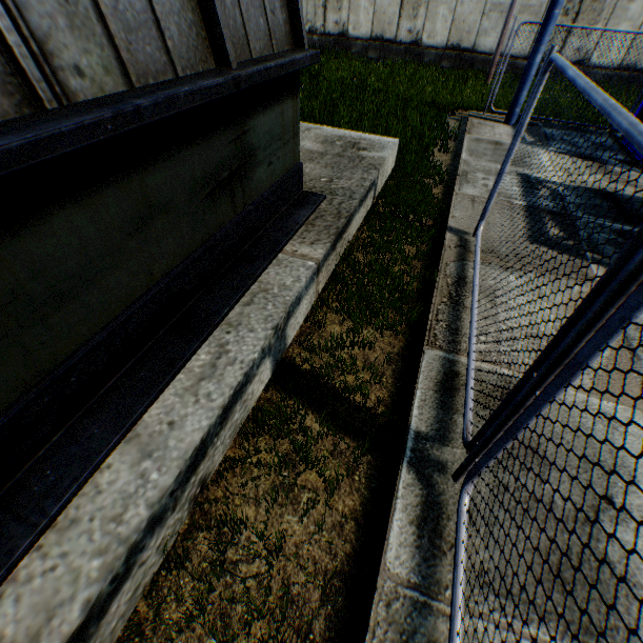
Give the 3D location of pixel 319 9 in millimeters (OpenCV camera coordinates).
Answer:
(-92, -15326, 16709)

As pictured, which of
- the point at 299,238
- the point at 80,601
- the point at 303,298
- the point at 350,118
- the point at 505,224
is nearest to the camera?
the point at 80,601

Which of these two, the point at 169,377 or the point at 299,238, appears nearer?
the point at 169,377

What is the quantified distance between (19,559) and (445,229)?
18.6ft

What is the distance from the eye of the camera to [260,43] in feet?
9.75

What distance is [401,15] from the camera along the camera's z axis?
51.8 feet

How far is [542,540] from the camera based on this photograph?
7.26 ft

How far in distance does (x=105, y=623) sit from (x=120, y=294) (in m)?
1.77

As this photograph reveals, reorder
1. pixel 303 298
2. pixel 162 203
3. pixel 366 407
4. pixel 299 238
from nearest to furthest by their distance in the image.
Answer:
pixel 162 203, pixel 366 407, pixel 303 298, pixel 299 238

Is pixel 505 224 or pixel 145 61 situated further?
pixel 505 224

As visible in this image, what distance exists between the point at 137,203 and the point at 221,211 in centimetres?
95

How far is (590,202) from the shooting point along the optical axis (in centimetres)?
615

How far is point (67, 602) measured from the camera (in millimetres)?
1515

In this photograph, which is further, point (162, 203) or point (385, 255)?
point (385, 255)

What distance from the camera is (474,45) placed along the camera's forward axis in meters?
15.6

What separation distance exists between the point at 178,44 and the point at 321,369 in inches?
104

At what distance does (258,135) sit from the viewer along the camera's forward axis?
10.7 ft

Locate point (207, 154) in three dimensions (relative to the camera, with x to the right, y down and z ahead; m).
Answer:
(-0.88, -1.30, 2.64)

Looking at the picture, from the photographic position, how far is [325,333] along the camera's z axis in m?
3.71

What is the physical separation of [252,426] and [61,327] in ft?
5.14

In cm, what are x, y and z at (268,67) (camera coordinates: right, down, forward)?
(-42, -202, 271)

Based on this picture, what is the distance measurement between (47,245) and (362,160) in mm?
4985

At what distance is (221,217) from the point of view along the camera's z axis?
10.0 ft
